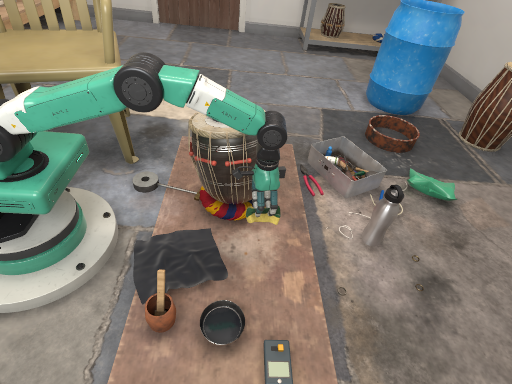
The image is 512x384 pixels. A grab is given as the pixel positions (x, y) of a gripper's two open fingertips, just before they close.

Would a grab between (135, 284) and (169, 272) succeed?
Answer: No

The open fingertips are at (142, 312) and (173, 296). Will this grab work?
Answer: Yes

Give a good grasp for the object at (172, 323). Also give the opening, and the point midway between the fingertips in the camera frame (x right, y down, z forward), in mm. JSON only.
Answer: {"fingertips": [[141, 309], [175, 298]], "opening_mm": 90, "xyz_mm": [-259, 299, 824]}

